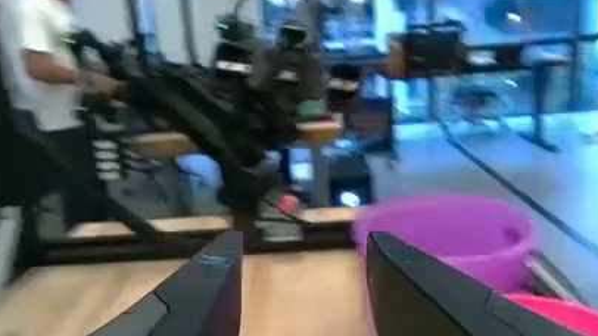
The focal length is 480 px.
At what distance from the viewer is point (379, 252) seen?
97mm

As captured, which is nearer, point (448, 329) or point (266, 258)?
point (448, 329)

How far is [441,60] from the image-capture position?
383.4cm

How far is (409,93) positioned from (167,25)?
6.416 ft

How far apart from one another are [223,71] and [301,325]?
1.097ft

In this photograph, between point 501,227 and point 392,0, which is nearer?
point 501,227

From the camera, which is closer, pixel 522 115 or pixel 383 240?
pixel 383 240

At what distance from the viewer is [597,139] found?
4.01 meters

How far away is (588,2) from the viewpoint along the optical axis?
380.4 centimetres

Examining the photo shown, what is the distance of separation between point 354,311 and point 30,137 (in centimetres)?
54.0

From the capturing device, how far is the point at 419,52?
380.2cm

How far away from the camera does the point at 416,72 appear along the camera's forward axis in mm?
3839

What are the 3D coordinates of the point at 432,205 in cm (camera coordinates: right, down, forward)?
(15.7, 4.5, 58.0)

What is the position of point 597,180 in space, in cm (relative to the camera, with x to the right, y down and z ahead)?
(217.2, 9.3, 362.4)

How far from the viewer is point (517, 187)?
11.586ft

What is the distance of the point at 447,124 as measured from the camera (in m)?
4.03

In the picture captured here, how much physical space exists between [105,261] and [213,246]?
0.78 meters

